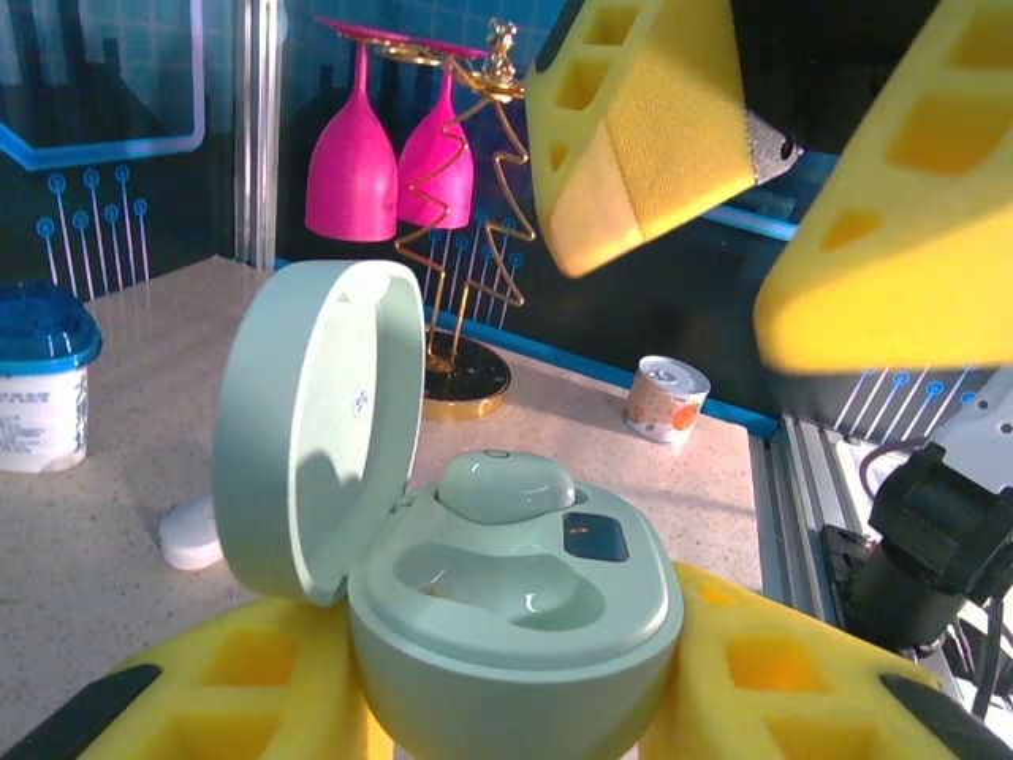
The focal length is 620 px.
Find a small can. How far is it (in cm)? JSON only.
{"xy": [665, 396], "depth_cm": 60.8}
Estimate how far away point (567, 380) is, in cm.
71.2
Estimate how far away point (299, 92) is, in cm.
75.7
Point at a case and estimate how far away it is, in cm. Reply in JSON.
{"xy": [507, 634], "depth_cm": 5.9}
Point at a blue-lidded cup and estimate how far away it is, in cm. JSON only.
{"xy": [40, 372], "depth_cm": 37.8}
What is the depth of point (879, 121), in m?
0.073
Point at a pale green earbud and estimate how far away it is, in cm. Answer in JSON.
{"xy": [504, 483], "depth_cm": 9.1}
